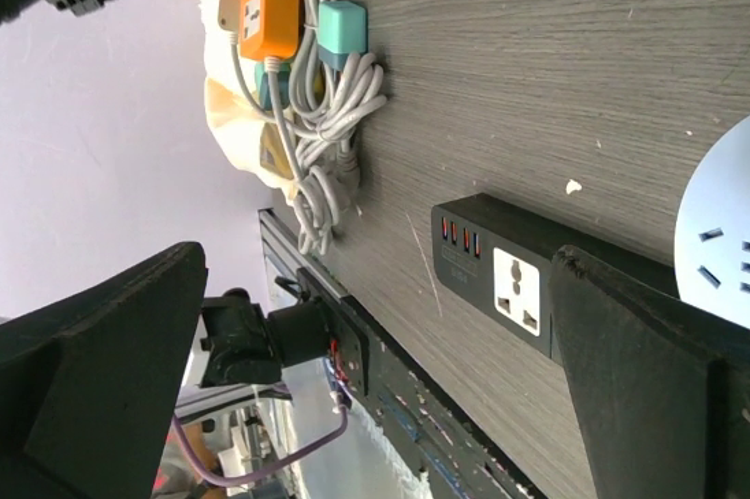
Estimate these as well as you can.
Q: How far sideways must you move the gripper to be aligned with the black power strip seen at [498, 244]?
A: 5.7 cm right
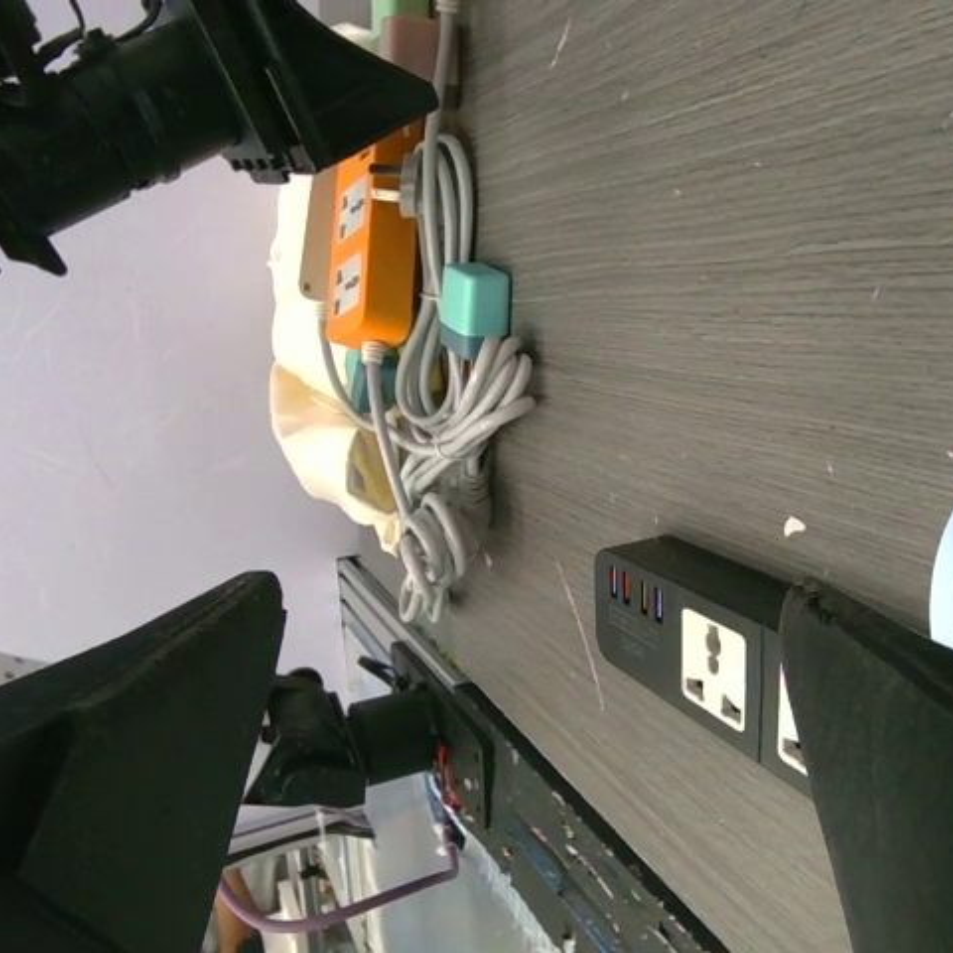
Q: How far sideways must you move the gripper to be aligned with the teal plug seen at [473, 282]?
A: 3.1 cm left
